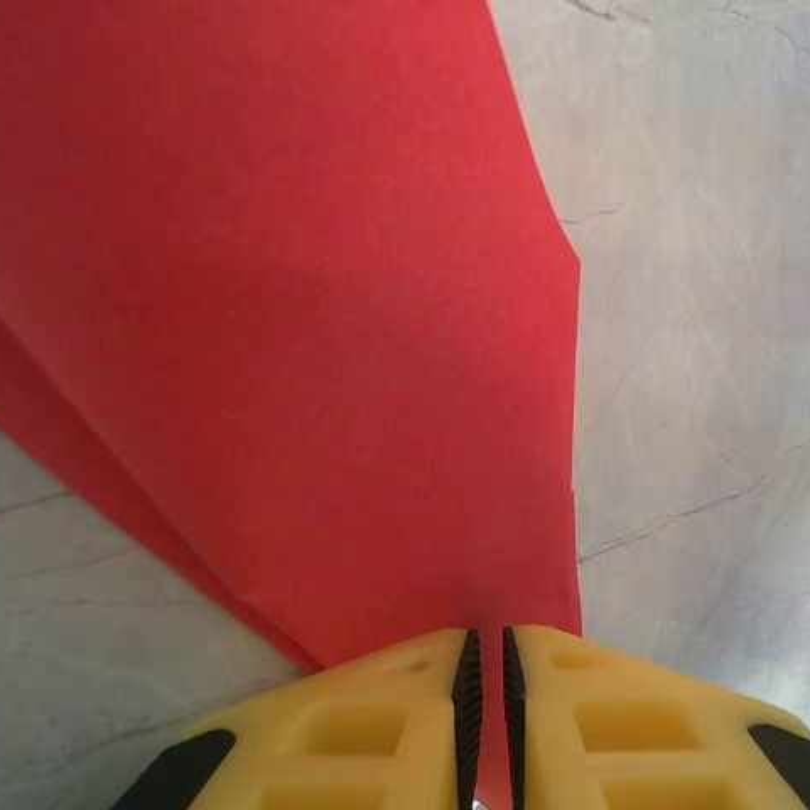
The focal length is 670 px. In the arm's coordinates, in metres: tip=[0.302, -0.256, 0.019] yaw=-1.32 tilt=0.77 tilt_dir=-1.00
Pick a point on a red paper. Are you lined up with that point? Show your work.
Red paper: pixel (272, 287)
Spot straight below the gripper: (479, 653)
Offset right in the picture ~ -0.028 m
Offset up in the picture ~ 0.053 m
Picture right, in the arm's axes = (cos(yaw), sin(yaw)) = (cos(-1.32), sin(-1.32)) = (0.248, -0.969)
Picture up, in the arm's axes = (-sin(yaw), cos(yaw)) = (0.969, 0.248)
Move = offset right * picture right + offset up * picture up = -0.028 * (0.248, -0.969) + 0.053 * (0.969, 0.248) = (0.044, 0.040) m
Goal = tip + move = (0.302, -0.256) + (0.044, 0.040) = (0.346, -0.216) m
Distance to move = sqrt(0.044**2 + 0.040**2) = 0.059 m
Lined up (within 0.02 m)? 0.059 >= 0.02, so no
